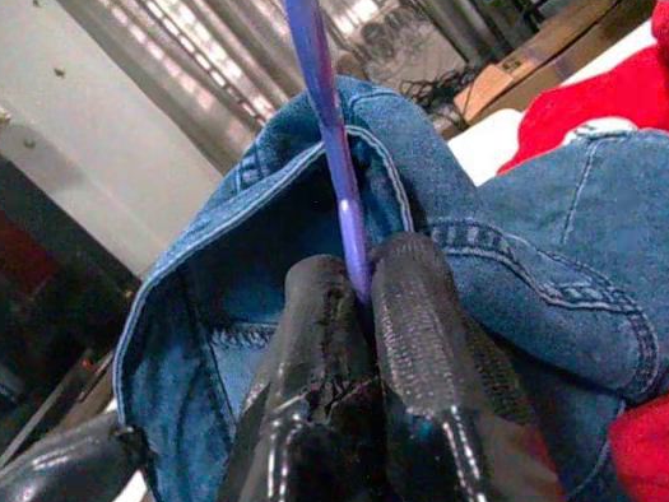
Estimate how far the surface at (x=303, y=61) lies from the surface at (x=655, y=483) in the physical scene. Use cm.

14.9 centimetres.

Estimate how far the surface at (x=613, y=465) lies from the surface at (x=348, y=275) in the physical scene. Use cm.

12.2 centimetres.

Estimate how far the surface at (x=574, y=277) lies from the surface at (x=84, y=464) in the physical scene. Use cm.

17.6 centimetres.

What's the distance to the surface at (x=655, y=483) from the camera position in cm?

14.7 centimetres.

Which is at less depth: the surface at (x=348, y=275) or the surface at (x=574, y=277)?

The surface at (x=348, y=275).

How far into the scene is the surface at (x=303, y=61), counting from the camera in cm?

7.7 centimetres.

which one closer to camera, the surface at (x=613, y=465) or the surface at (x=651, y=272)?

The surface at (x=613, y=465).

In this picture, how far from the camera is the surface at (x=84, y=464) in cm?

17.1 centimetres.

